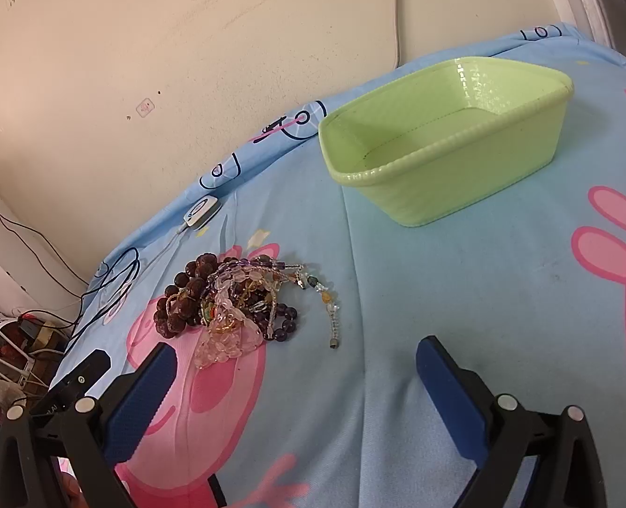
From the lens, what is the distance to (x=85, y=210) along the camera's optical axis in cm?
49.3

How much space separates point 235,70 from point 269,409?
0.428m

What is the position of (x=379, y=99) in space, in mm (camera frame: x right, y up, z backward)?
(66, 149, -246)

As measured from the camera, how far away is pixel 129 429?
0.060 meters

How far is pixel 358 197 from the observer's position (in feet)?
0.741

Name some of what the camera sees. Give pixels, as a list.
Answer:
- thin chain strand (329, 313)

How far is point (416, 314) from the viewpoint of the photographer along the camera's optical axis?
0.127 meters

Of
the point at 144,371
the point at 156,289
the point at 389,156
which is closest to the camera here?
the point at 144,371

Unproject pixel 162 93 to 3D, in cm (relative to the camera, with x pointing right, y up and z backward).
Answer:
(-23.7, 26.3, -36.5)

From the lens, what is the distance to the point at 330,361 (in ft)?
0.440

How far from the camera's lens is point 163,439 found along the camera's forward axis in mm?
146

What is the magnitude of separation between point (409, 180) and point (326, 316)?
0.278 ft

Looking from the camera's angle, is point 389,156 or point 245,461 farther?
point 389,156

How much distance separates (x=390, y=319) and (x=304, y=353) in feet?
0.161

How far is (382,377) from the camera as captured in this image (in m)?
0.114

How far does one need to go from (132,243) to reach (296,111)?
437 millimetres

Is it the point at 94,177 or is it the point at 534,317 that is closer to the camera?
the point at 534,317

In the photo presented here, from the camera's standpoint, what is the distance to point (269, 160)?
0.402m
